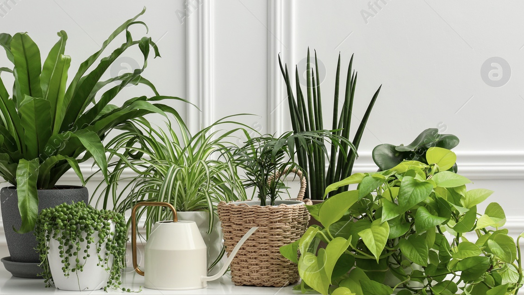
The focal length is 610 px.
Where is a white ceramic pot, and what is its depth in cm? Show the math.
Position in the image: (84, 277)
Edge pixels: (51, 271), (113, 265)
Span in the image = √((113 − 51)² + (271 − 265)²) = 62 px
Real span ≈ 11.3 cm
Distance from the camera = focal length × real span / span in the image = 610 × 11.3 / 62 = 111.2 cm
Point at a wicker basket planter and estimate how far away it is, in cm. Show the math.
Position in the image: (265, 240)
Edge pixels: (252, 285), (302, 178)
Span in the image = √((302 − 252)² + (285 − 178)²) = 118 px
Real span ≈ 22.3 cm
Distance from the camera = focal length × real span / span in the image = 610 × 22.3 / 118 = 115.3 cm
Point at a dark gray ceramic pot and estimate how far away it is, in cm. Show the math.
Position in the image: (13, 217)
Edge pixels: (6, 240), (81, 185)
Span in the image = √((81 − 6)² + (240 − 185)²) = 93 px
Real span ≈ 18.4 cm
Distance from the camera = focal length × real span / span in the image = 610 × 18.4 / 93 = 120.7 cm
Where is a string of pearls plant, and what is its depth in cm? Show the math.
Position in the image: (82, 240)
Edge pixels: (35, 225), (125, 252)
Span in the image = √((125 − 35)² + (252 − 225)²) = 94 px
Real span ≈ 16.9 cm
Distance from the camera = focal length × real span / span in the image = 610 × 16.9 / 94 = 109.7 cm
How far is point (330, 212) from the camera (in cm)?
104.1
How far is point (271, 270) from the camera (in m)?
1.145
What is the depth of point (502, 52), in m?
1.534
